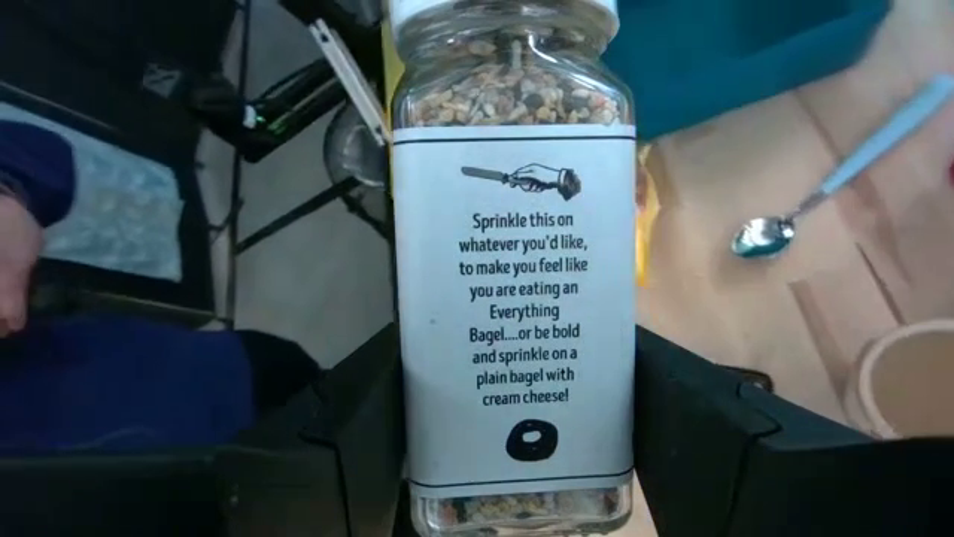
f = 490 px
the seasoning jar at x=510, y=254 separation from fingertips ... 1.3 in
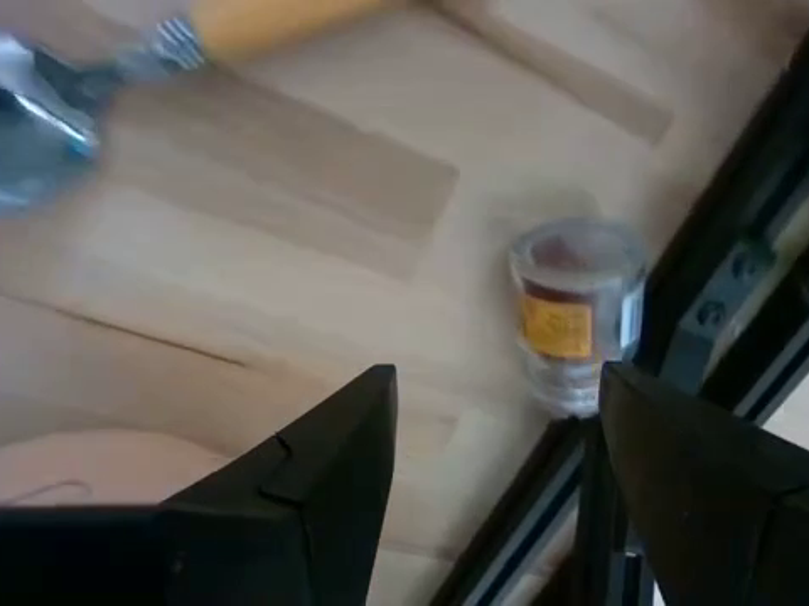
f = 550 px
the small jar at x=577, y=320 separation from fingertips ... 2.6 in
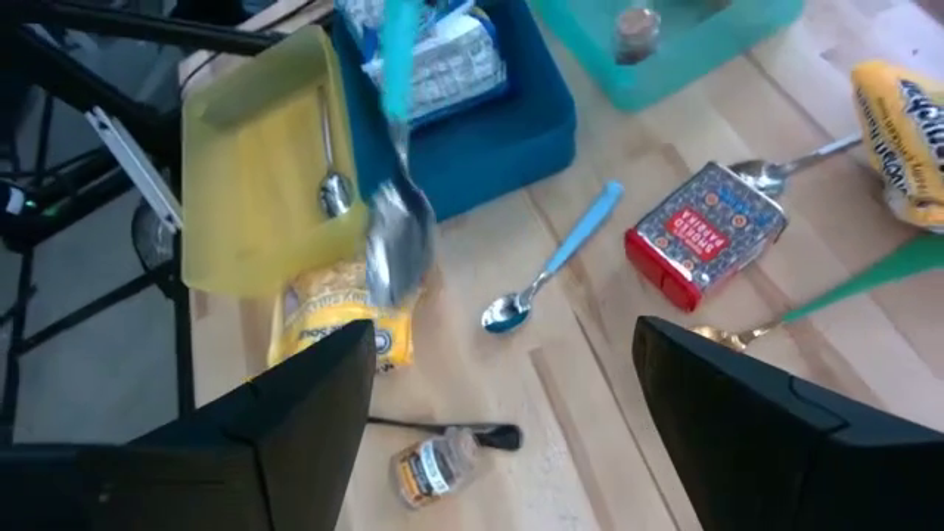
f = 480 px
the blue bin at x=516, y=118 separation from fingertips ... 14.8 in
